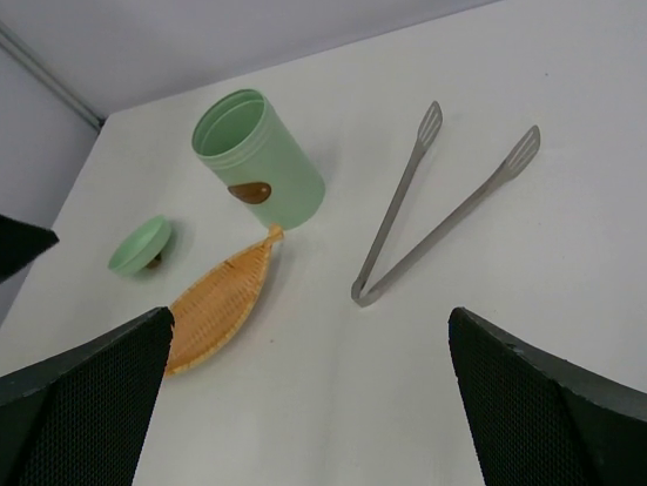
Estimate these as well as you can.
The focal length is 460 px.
[INFO] farther from viewpoint point (x=121, y=463) vs point (x=108, y=109): Point (x=108, y=109).
[INFO] closer to viewer point (x=105, y=83) vs point (x=512, y=207): Point (x=512, y=207).
[INFO] point (x=56, y=271) vs point (x=231, y=393) depth delta: 28.4 cm.
[INFO] Euclidean distance point (x=108, y=109) to point (x=584, y=225): 101.4 cm.
[INFO] distance camera to point (x=584, y=225): 45.5 cm.
